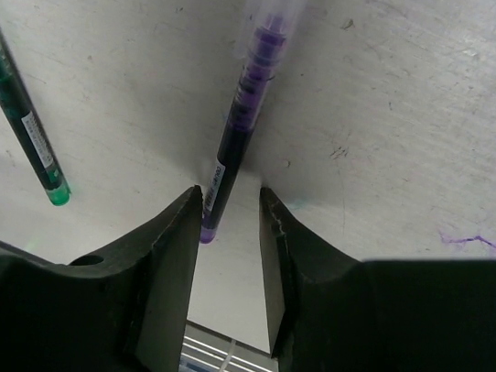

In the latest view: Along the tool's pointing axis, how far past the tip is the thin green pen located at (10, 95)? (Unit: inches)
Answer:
about 1.0 in
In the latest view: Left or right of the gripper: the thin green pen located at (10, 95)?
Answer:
left
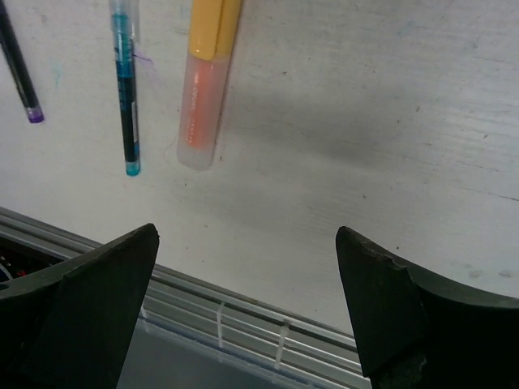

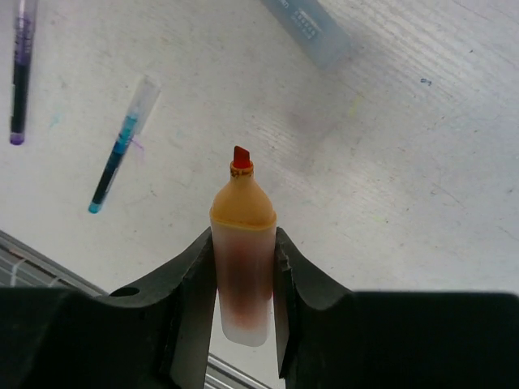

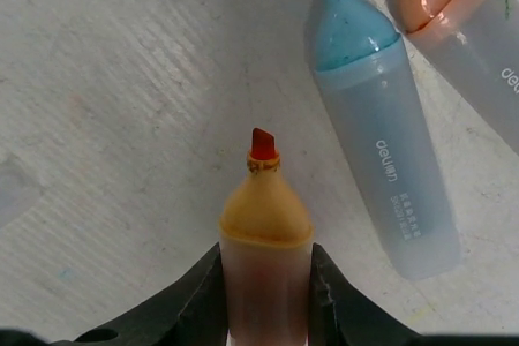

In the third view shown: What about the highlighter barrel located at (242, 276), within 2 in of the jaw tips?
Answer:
yes
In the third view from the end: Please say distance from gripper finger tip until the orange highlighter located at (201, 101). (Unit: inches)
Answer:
about 3.3 in
